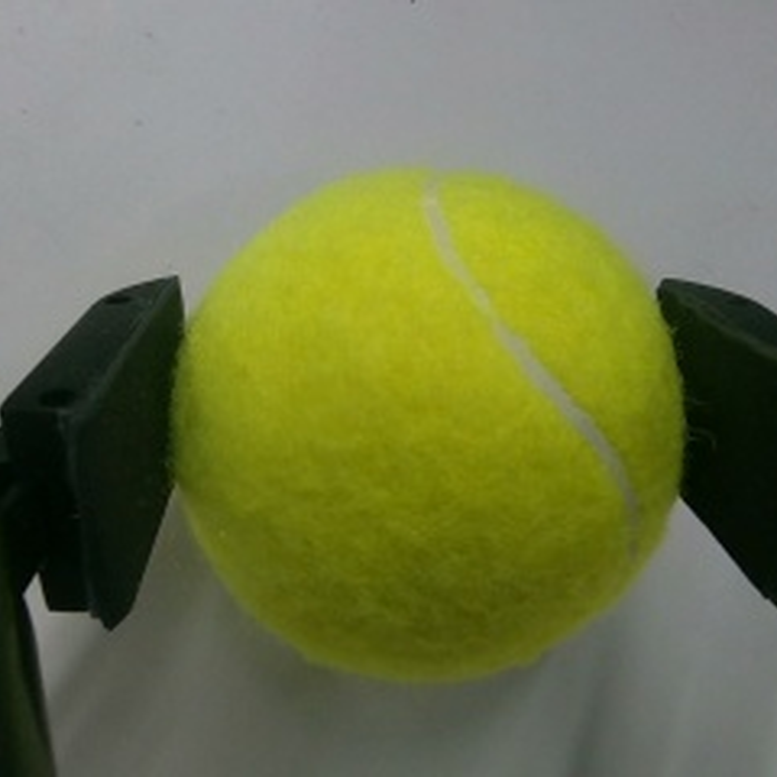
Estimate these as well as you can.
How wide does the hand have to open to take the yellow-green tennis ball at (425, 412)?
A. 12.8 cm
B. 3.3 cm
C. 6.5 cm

C

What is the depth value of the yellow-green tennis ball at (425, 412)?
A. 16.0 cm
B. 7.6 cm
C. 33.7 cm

B

